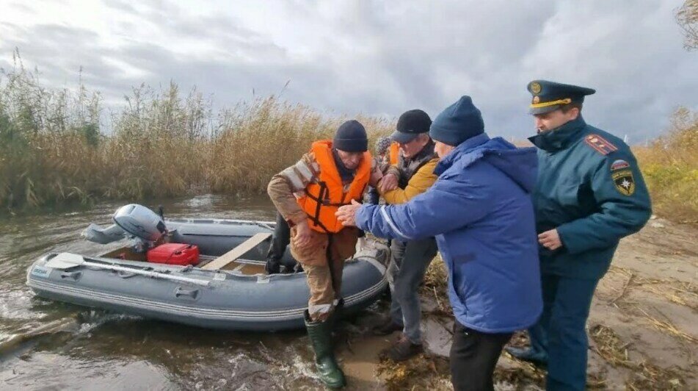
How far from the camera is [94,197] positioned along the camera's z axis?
299 inches

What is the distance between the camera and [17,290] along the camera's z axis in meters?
4.25

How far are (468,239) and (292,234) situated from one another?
134 centimetres

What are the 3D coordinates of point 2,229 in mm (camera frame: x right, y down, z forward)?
(-5038, 496, 5938)

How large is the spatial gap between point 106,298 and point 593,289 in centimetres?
372

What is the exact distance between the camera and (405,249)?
2850mm

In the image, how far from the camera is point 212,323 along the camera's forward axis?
3.33 metres

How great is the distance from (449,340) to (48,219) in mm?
6590

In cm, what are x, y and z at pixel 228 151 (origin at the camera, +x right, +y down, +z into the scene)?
(-254, -94, 860)

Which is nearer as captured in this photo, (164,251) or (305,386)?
(305,386)

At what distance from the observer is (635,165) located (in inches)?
76.4

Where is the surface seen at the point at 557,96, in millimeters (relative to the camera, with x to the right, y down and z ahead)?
(1064, -504, 2084)

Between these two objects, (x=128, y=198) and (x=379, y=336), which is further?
(x=128, y=198)

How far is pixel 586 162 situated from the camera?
2.01 m

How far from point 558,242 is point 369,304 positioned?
6.29 feet

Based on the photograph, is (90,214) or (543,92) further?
(90,214)

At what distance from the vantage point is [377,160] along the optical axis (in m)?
3.15

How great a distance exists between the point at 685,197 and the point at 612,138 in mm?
7398

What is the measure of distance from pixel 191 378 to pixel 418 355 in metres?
1.65

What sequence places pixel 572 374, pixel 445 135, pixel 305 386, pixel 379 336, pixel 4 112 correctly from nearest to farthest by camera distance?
pixel 445 135
pixel 572 374
pixel 305 386
pixel 379 336
pixel 4 112

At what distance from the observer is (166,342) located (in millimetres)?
3430

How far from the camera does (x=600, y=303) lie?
3795 millimetres

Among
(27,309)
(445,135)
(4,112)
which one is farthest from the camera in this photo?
(4,112)
